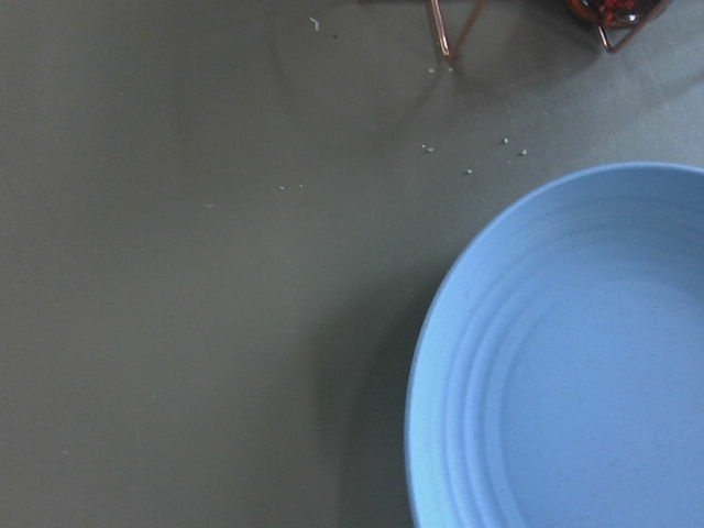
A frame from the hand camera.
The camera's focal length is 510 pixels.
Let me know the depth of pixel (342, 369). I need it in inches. 8.2
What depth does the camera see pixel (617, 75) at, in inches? 10.4
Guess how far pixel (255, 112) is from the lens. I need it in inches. 9.2
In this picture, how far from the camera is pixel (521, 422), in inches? 8.3
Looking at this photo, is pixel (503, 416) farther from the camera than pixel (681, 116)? Nope.
